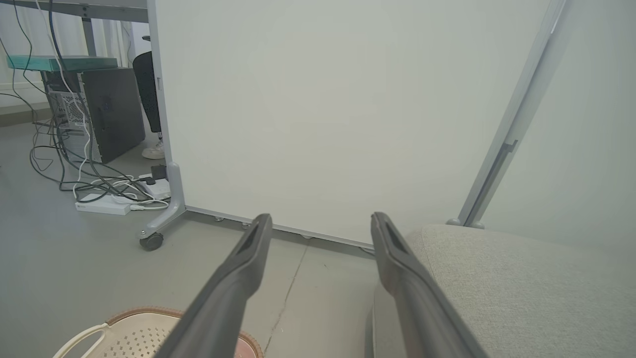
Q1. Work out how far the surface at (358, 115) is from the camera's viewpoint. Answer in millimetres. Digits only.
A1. 671

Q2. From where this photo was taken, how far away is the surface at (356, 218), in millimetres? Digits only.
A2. 805

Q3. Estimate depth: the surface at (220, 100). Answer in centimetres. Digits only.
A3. 70.5

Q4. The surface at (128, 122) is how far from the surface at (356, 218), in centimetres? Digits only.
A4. 149.3

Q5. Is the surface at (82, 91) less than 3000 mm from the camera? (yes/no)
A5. yes

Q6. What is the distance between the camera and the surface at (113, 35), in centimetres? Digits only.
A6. 254.4

